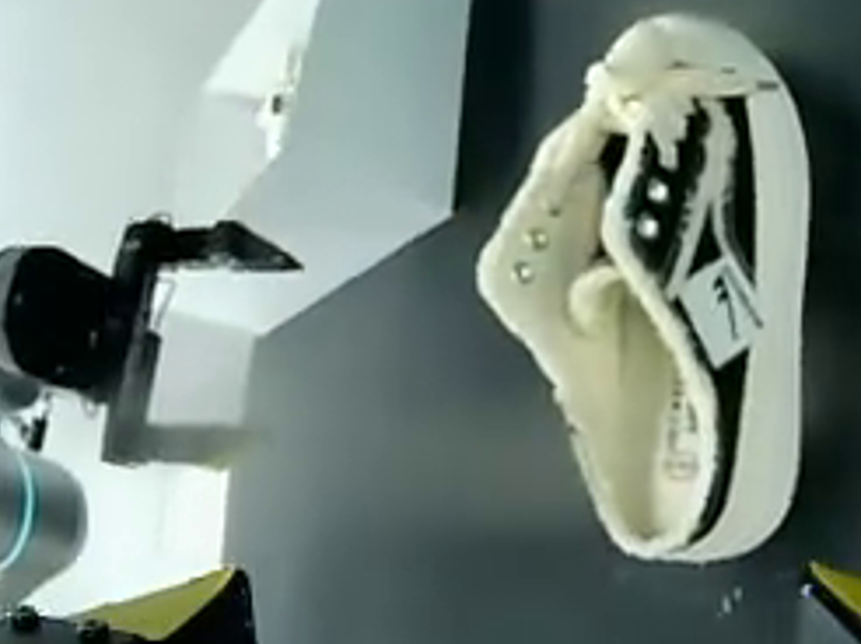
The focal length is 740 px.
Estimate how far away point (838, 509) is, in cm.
26.5
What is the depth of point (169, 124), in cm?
161.3
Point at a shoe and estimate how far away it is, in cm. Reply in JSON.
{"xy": [666, 281], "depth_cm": 26.1}
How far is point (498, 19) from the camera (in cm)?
57.5
